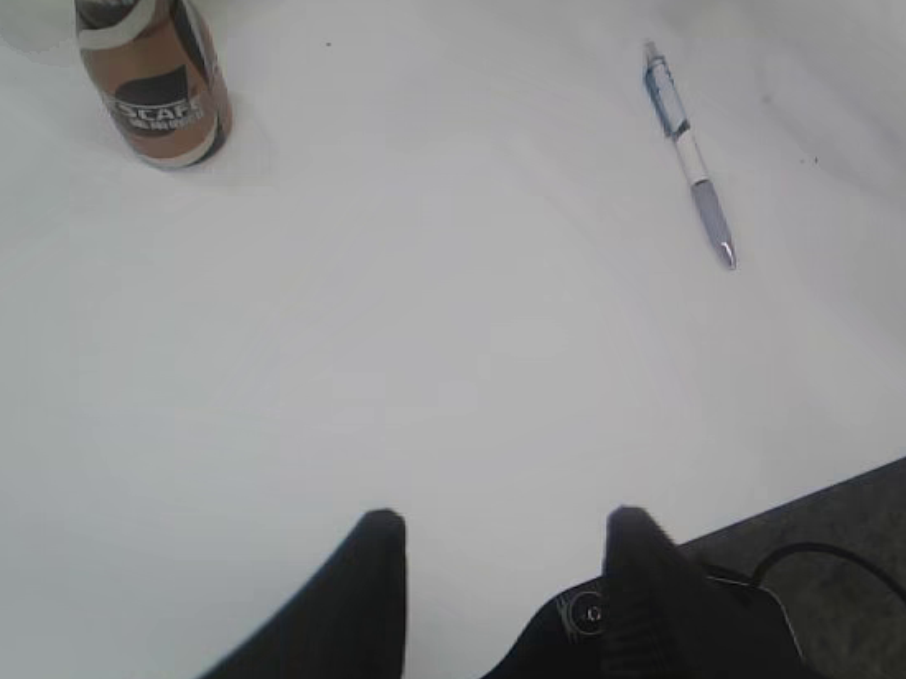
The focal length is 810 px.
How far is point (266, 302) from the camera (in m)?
0.422
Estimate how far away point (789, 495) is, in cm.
44.5
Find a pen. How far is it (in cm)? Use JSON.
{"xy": [689, 150], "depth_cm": 47.8}
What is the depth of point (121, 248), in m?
0.416
